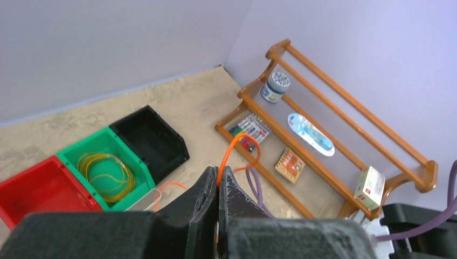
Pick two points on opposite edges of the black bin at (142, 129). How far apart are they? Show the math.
Physical size ≈ 18.2 cm
Edges: (131, 114), (175, 168)
Size in the image = √((175 − 131)² + (168 − 114)²) = 70 px
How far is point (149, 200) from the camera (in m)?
0.54
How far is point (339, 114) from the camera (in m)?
0.55
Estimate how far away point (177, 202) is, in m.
0.09
